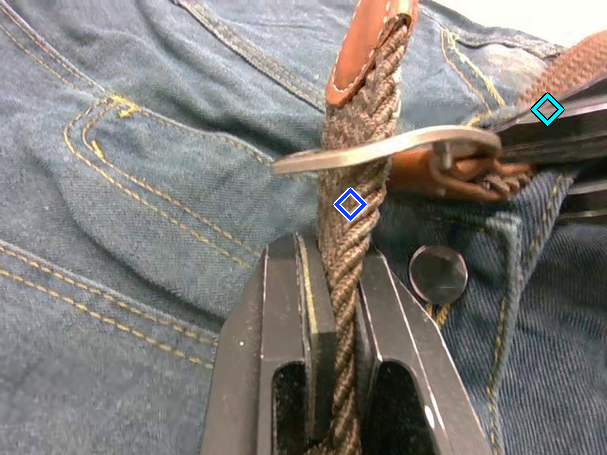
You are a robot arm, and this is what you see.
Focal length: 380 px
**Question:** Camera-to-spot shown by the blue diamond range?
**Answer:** The spot shown by the blue diamond sits about 7.0 centimeters away.

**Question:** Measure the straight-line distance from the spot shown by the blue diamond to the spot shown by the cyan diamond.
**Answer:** Roughly 6.1 centimeters in a straight line.

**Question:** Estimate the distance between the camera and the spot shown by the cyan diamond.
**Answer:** Close to 9.1 centimeters.

